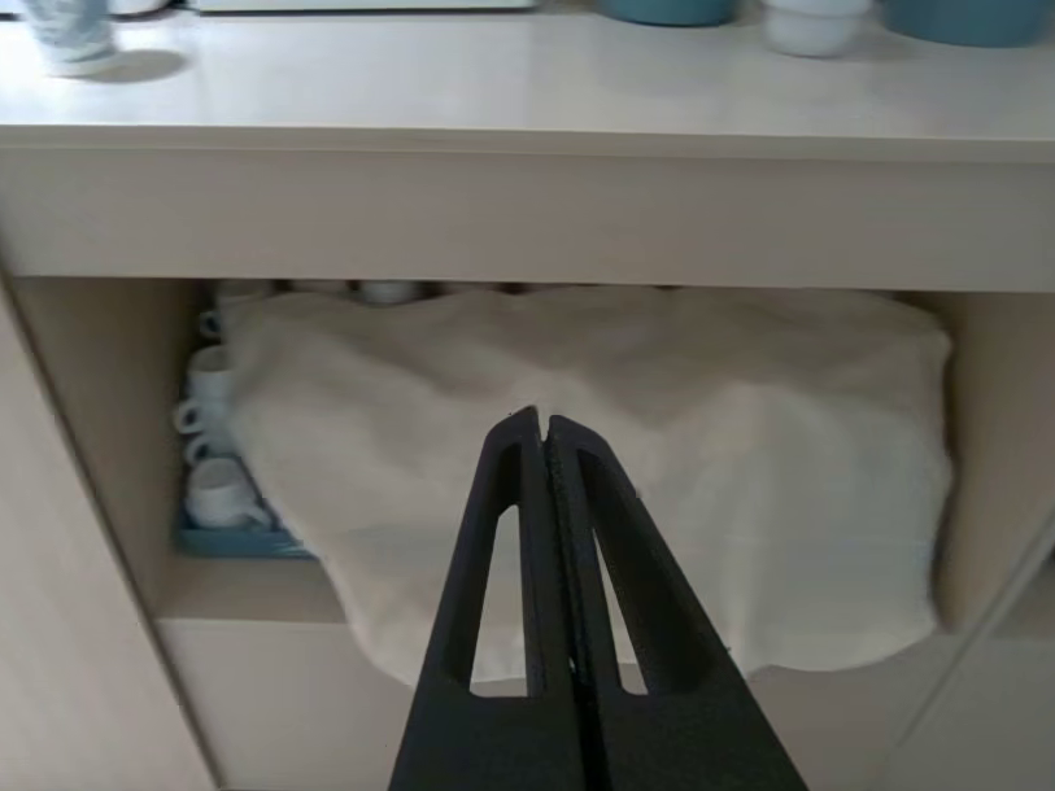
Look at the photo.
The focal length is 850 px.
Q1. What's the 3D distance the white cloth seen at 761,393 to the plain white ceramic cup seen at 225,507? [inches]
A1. 21.1in.

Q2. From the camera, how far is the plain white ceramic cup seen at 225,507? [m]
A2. 0.867m.

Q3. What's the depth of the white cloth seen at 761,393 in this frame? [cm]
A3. 76.4cm.

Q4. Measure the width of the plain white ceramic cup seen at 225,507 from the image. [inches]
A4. 2.8in.

